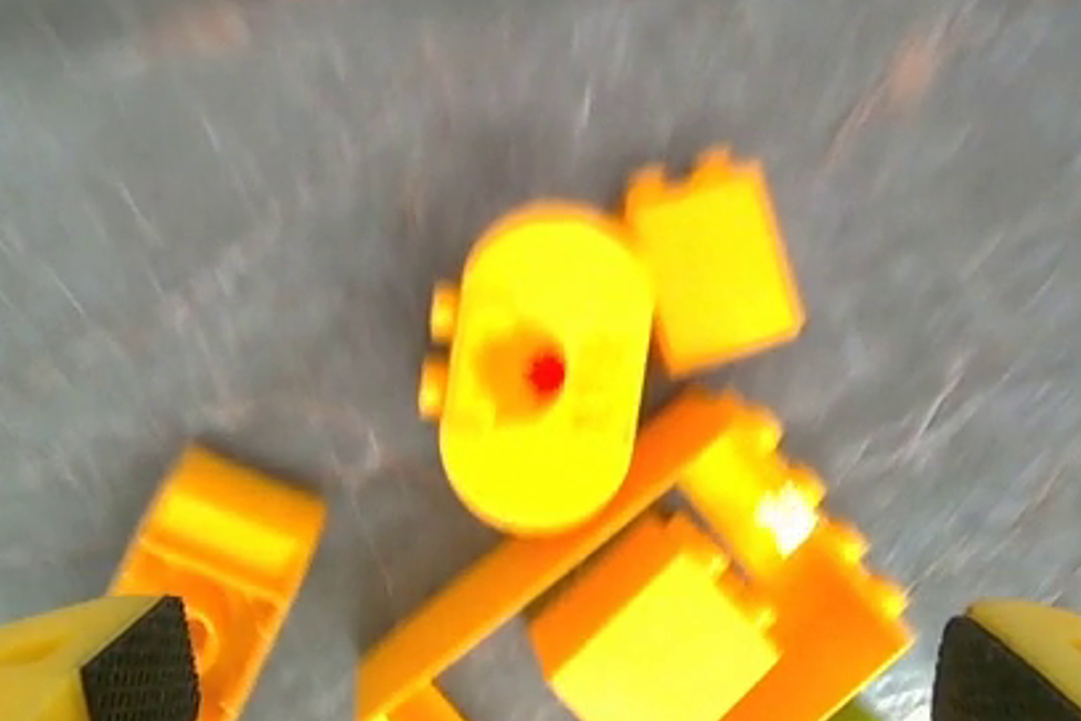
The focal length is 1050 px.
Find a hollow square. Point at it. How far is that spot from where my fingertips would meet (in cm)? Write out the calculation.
Where the fingertips would meet: pixel (564, 645), depth ≈ 9.4 cm
Hollow square: pixel (631, 669), depth ≈ 20.7 cm
Forward = object depth - fingertip depth = 20.7 - 9.4 = 11.3 cm
Right of the fingertips ≈ 1.5 cm
Down from the fingertips ≈ 4.7 cm
Total distance = √(forward² + right² + down²) = √(11.3² + 1.5² + 4.7²) = 12.3 cm
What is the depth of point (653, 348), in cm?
23.9
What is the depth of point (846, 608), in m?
0.22
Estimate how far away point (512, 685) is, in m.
0.23
